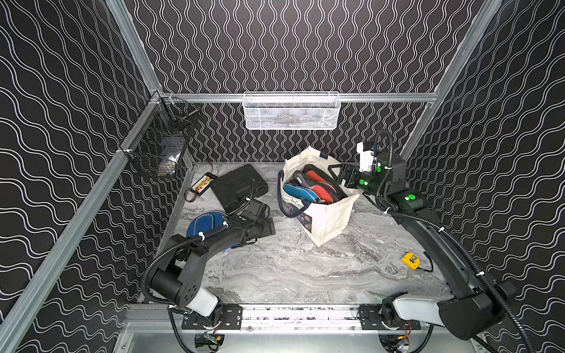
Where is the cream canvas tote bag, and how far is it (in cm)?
(310, 190), 87.8 cm
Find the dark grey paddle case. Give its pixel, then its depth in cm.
(312, 175), 99.4 cm
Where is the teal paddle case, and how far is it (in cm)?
(294, 191), 95.5 cm
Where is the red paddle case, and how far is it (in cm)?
(326, 190), 87.8 cm
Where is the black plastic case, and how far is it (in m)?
(227, 188), 1.047 m
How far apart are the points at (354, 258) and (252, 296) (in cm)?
42.9
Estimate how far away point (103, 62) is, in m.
0.67
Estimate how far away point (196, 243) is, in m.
0.49
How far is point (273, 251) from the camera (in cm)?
91.4
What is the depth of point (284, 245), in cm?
92.9
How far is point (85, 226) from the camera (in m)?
0.57
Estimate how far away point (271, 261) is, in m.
0.89
